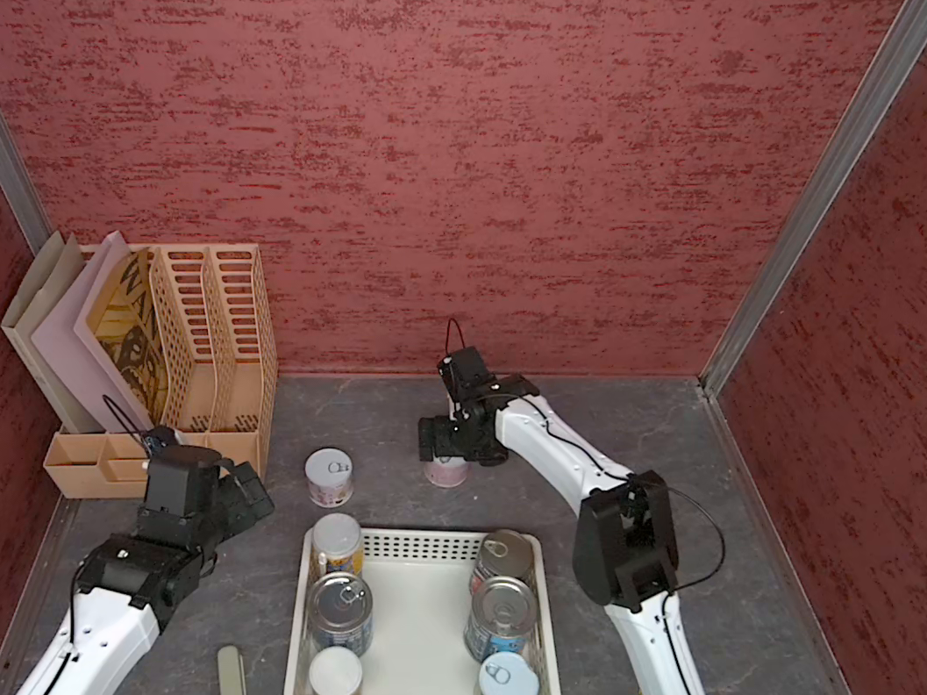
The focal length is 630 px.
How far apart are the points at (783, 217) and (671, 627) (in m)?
0.730
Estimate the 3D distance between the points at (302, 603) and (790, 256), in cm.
94.8
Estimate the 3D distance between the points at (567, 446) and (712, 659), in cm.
44.8
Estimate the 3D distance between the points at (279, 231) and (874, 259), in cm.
86.1
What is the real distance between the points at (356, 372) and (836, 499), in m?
0.826
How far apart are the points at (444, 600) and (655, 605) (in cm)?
36.5
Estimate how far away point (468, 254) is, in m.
1.061
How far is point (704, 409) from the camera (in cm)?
122.4
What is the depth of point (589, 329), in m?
1.185
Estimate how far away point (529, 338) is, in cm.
120.6
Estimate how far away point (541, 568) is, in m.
0.891
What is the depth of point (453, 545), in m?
0.938
